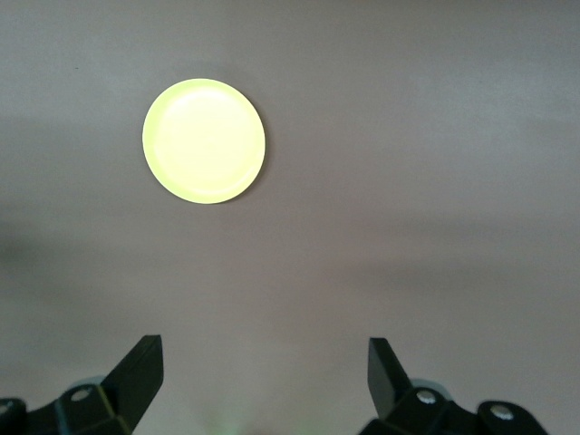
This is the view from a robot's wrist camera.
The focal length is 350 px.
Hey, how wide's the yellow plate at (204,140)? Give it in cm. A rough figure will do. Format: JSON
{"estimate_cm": 18}

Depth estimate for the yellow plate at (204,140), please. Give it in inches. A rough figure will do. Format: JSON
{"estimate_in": 21}

